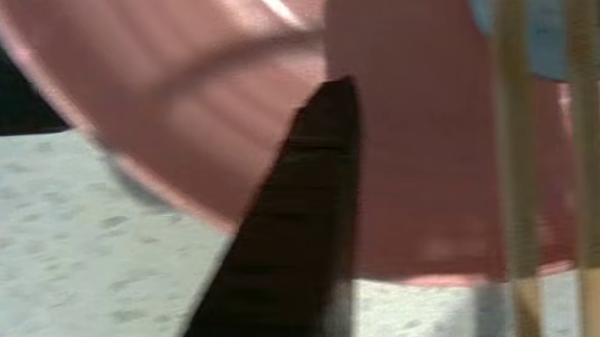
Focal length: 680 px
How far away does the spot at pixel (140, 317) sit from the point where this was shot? 19.1 centimetres
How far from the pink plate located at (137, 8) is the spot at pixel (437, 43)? 6.7 centimetres
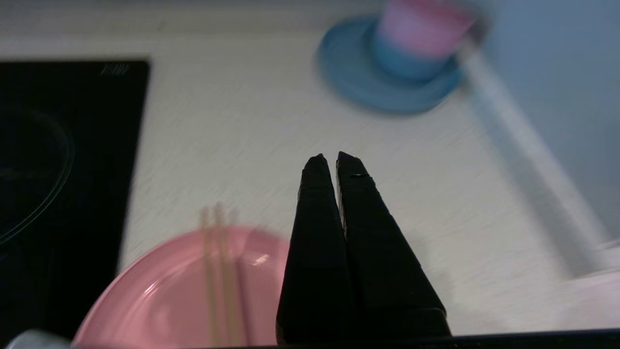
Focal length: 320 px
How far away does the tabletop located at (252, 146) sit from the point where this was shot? 34.7 centimetres
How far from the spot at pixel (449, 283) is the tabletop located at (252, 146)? 23.9 centimetres
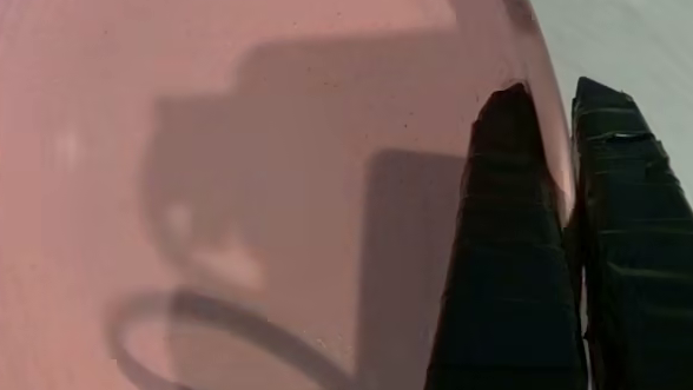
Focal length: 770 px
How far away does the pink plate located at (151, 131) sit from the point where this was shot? 21.4 centimetres
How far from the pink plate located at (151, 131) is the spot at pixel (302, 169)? 4.9 centimetres
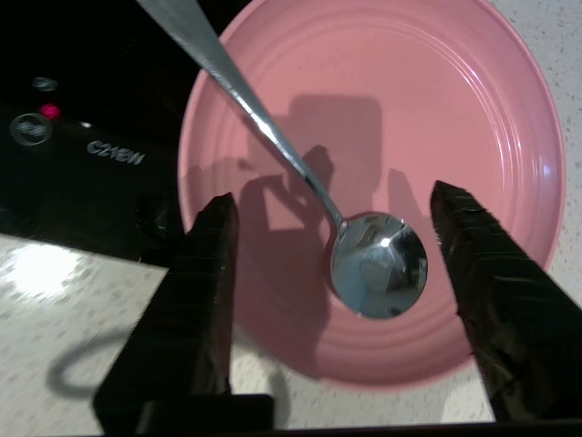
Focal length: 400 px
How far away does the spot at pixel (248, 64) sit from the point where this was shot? 17.9 centimetres
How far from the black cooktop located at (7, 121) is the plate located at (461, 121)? 21.4 centimetres
